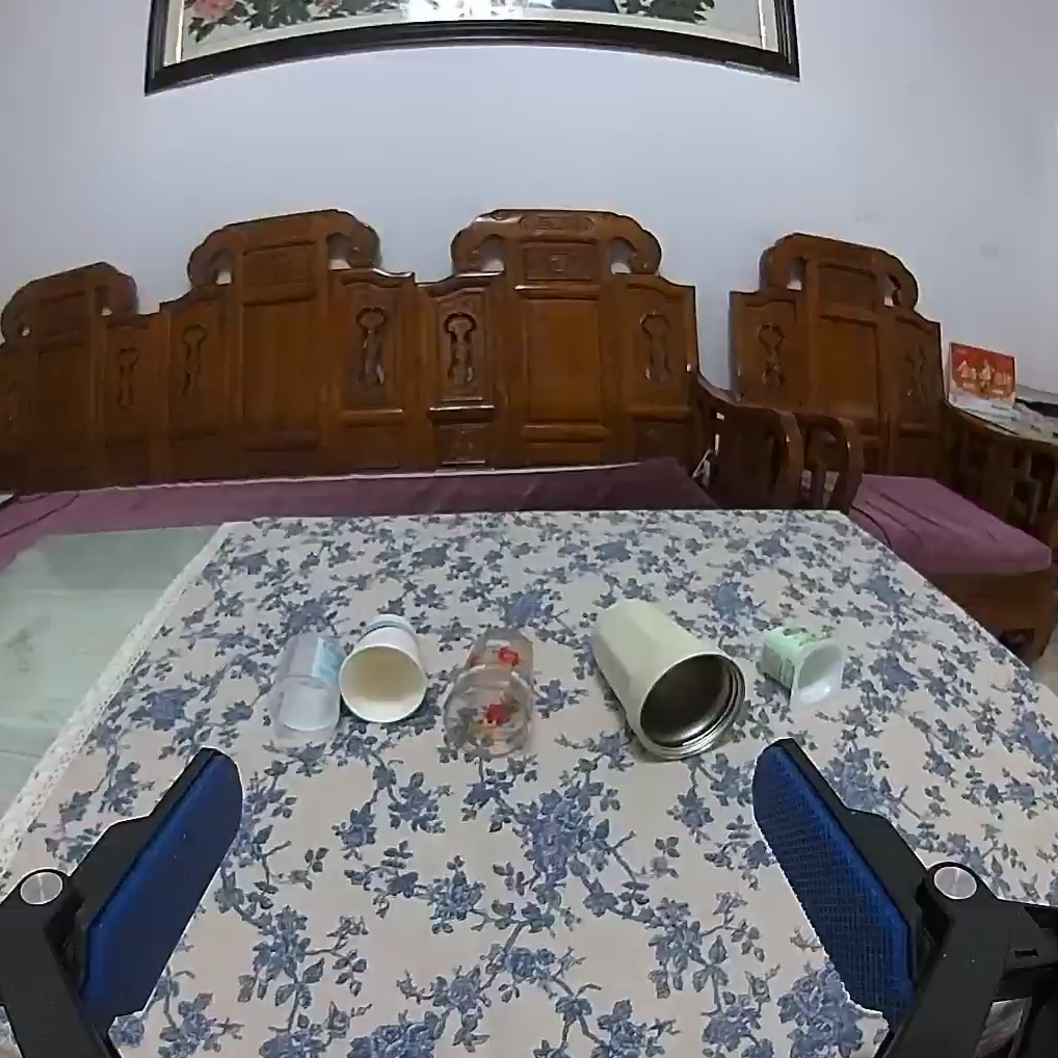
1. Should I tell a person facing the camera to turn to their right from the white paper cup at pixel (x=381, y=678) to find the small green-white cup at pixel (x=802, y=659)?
no
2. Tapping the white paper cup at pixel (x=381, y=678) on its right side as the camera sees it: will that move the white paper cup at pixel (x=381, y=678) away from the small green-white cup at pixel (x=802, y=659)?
yes
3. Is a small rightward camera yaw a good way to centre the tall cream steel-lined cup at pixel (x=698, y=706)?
yes
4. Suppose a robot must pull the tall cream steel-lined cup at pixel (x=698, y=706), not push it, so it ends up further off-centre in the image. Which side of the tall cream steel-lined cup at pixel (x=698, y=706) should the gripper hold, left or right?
right
